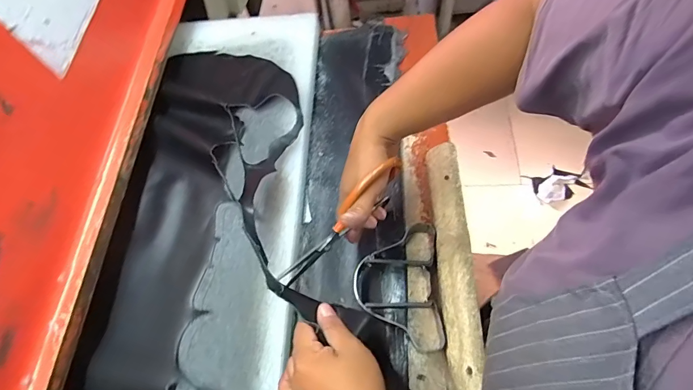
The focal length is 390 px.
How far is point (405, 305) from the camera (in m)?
0.471
